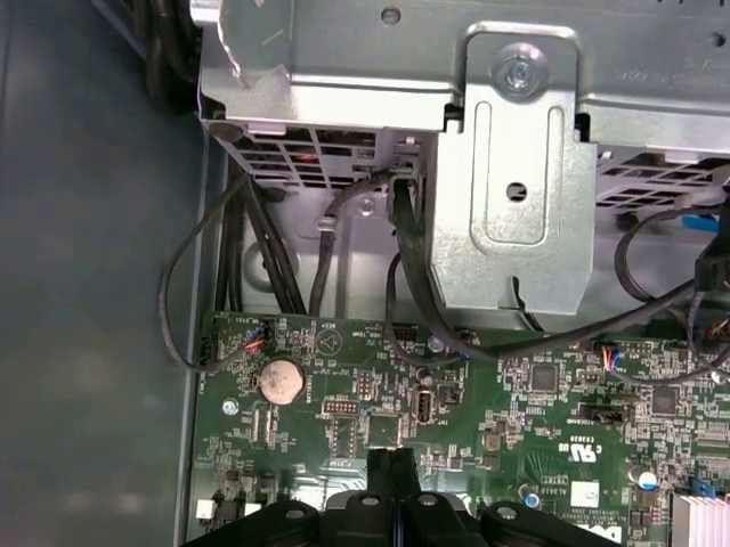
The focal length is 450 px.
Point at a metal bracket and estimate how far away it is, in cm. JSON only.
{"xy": [516, 168], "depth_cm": 13.4}
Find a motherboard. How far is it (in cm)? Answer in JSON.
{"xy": [543, 432], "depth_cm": 21.2}
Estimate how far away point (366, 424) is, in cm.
21.2
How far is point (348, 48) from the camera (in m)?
0.135
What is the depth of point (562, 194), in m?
0.134
